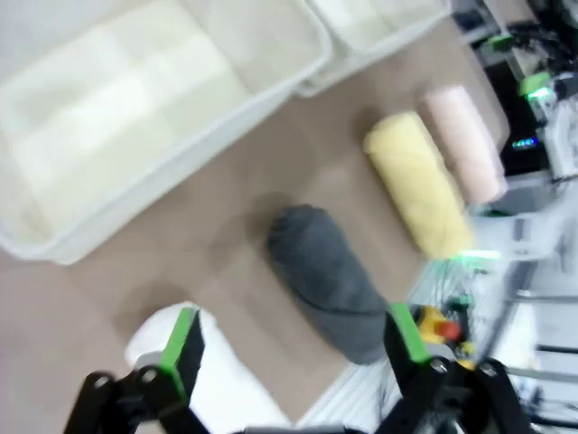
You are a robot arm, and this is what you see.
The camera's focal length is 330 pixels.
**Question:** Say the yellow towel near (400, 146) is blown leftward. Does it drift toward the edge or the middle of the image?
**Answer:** The middle.

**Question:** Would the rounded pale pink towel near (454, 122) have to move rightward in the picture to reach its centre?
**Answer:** No.

